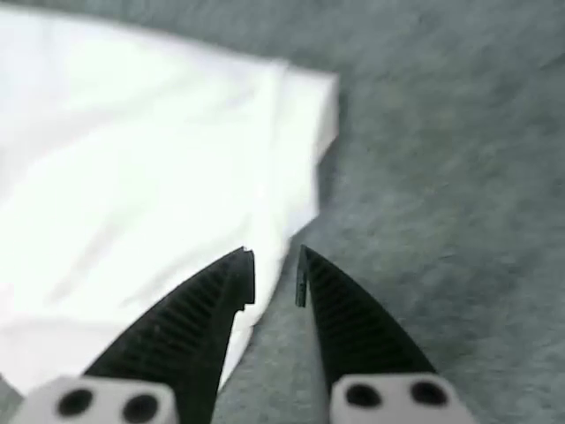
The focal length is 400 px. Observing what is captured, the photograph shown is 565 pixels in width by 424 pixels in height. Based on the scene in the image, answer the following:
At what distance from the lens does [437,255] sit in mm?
199

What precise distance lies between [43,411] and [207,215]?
0.412ft

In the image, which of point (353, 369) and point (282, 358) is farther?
point (282, 358)

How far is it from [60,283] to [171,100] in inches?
4.22

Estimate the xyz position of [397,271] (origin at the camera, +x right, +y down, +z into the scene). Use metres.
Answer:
(0.060, 0.033, 0.202)

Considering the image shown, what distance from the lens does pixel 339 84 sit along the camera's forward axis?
6.81 inches

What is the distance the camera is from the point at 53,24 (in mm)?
163

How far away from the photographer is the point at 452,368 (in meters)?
0.221

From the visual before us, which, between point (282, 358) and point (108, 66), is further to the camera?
point (282, 358)

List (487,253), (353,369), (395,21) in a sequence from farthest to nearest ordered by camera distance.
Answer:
1. (487,253)
2. (395,21)
3. (353,369)

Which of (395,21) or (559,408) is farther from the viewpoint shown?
(559,408)

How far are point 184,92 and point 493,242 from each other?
6.38 inches

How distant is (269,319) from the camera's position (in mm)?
210

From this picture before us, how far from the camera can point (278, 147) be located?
0.593ft

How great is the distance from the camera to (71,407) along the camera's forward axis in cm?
7.2

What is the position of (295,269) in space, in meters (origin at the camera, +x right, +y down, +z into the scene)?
(0.009, 0.032, 0.201)

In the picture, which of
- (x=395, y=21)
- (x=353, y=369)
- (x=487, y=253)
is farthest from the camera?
(x=487, y=253)

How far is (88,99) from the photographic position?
172 millimetres

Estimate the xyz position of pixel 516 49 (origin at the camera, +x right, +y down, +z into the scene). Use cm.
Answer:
(10.1, -6.6, 17.0)

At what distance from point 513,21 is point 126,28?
159 millimetres

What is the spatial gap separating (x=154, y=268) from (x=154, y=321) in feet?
0.345

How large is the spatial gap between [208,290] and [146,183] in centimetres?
9.1

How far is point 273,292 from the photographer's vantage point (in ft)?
0.672
